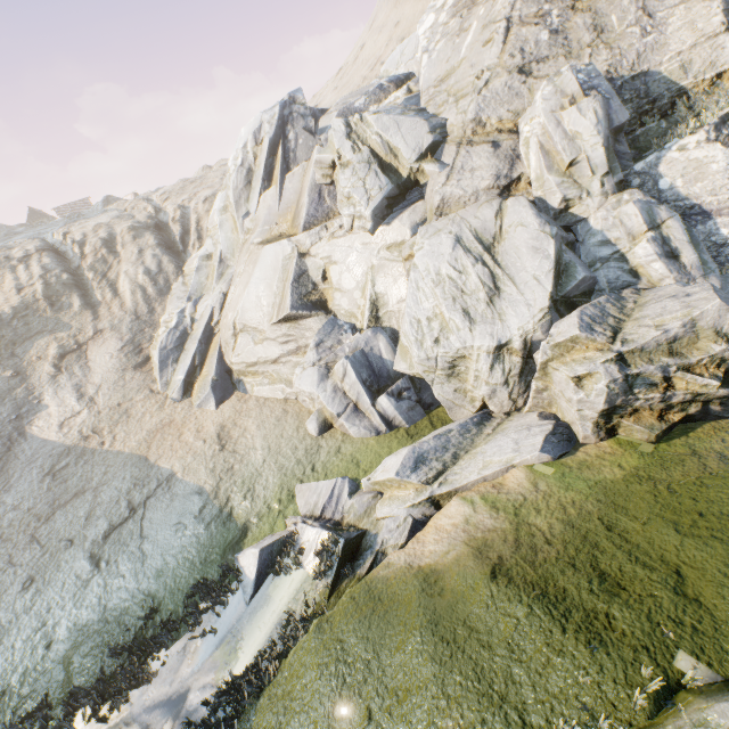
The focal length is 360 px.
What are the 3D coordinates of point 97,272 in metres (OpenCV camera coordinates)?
(-18.86, -6.47, 25.73)

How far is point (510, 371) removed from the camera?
938 centimetres

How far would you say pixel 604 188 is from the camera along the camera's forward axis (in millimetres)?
10031

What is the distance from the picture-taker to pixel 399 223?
1390 cm

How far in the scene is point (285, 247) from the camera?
1652 centimetres

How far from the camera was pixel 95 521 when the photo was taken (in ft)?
40.9

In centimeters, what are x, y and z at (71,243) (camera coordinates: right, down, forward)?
(-2425, -1003, 3014)

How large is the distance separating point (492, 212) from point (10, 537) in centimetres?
1970

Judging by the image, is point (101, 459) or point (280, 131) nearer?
point (101, 459)

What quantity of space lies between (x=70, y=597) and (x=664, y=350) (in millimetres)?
16052

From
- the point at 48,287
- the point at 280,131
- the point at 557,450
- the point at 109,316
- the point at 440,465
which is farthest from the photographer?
the point at 48,287

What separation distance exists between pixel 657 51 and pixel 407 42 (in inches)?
760

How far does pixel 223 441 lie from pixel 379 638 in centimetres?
983

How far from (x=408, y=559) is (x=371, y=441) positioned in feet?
14.5

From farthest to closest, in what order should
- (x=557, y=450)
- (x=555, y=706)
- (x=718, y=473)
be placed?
(x=557, y=450)
(x=718, y=473)
(x=555, y=706)

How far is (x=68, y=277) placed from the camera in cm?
2564

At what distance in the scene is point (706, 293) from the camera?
6.80 m

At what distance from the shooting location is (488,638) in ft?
17.2

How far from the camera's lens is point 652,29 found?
422 inches

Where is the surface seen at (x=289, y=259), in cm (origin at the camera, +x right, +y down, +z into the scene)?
(-332, -469, 1623)

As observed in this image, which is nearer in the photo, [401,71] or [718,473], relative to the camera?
[718,473]

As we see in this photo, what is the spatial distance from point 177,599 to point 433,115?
18.1 meters

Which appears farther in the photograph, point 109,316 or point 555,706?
point 109,316
